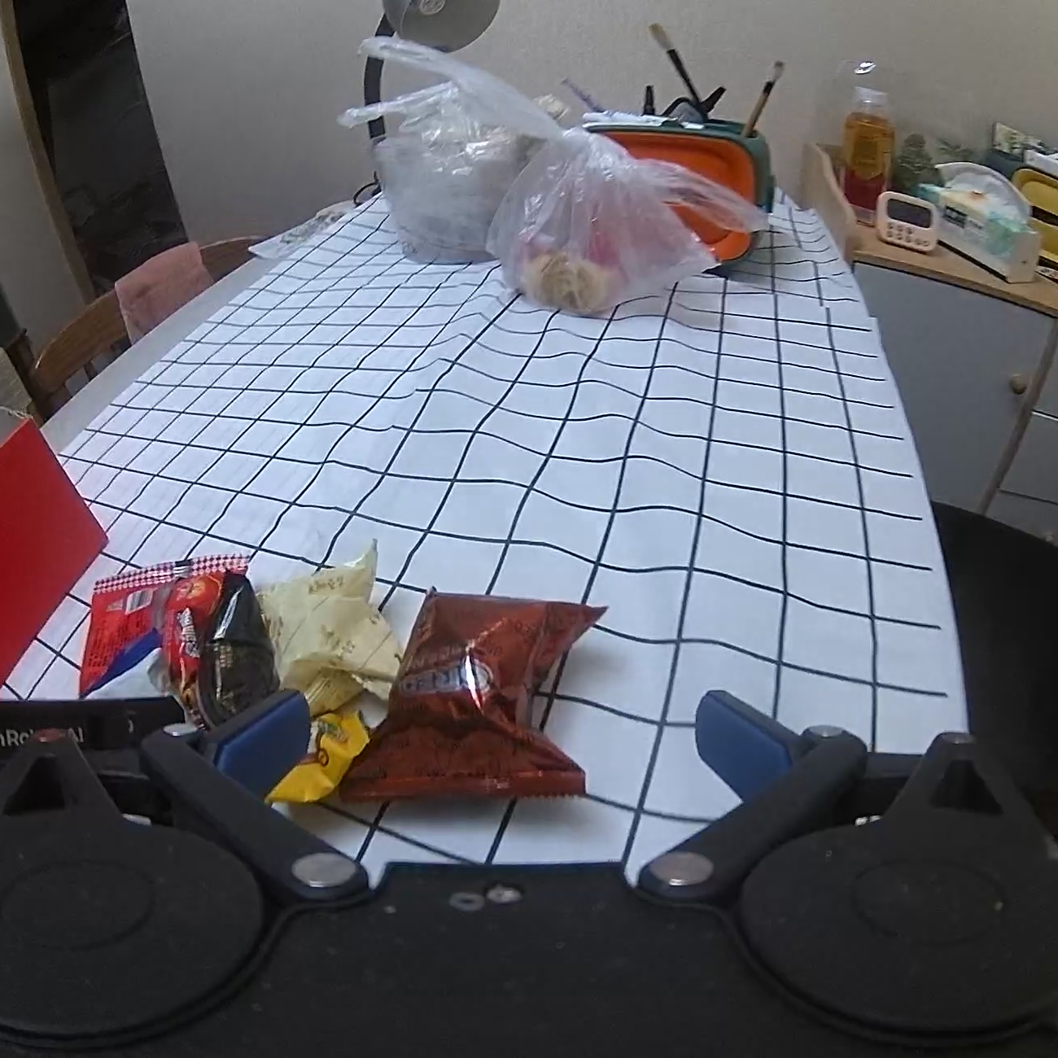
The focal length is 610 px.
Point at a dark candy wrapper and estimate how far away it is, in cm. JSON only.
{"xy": [457, 732], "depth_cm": 18.9}
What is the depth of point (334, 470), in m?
0.37
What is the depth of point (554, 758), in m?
0.19
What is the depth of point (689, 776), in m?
0.21
